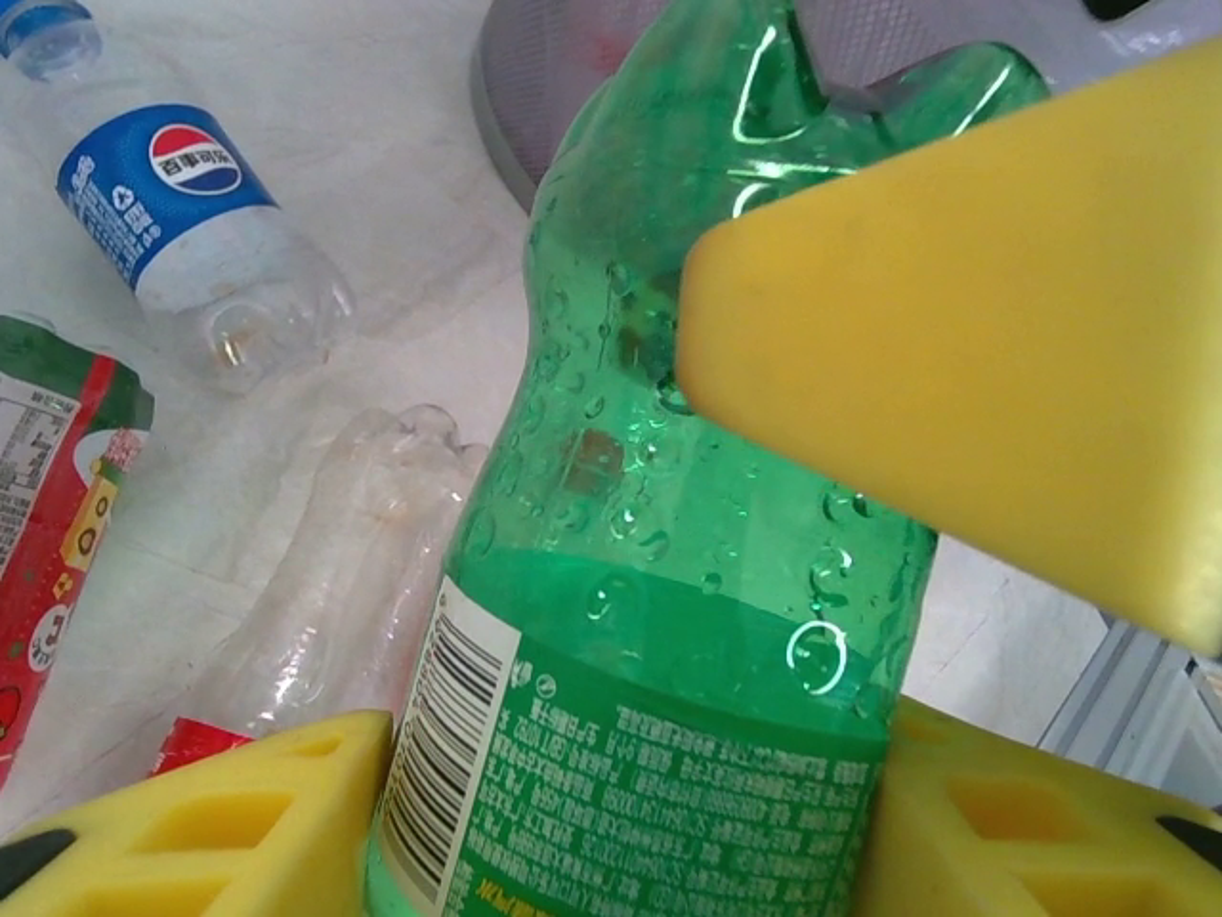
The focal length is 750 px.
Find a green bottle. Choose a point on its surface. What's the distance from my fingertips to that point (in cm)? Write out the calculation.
Where the fingertips would meet: pixel (606, 744), depth ≈ 9.3 cm
Green bottle: pixel (646, 725), depth ≈ 6.4 cm
Forward = object depth - fingertip depth = 6.4 - 9.3 = -2.9 cm
Right of the fingertips ≈ 0.3 cm
Down from the fingertips ≈ -1.3 cm
Distance = √(forward² + right² + down²) = √((-2.9)² + 0.3² + (-1.3)²) = 3.2 cm
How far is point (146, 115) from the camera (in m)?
0.234
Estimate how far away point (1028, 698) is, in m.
0.458
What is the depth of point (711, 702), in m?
0.064
